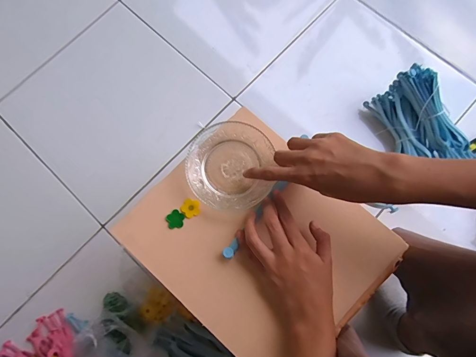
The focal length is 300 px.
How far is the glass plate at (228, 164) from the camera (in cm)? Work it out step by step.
Endpoints: (184, 164), (274, 164)
Actual span ≈ 11.7 cm
Apparent span = 274 − 184 = 90 px
Distance = focal length × actual span ÷ apparent span = 300 × 11.7 ÷ 90 = 39.0 cm
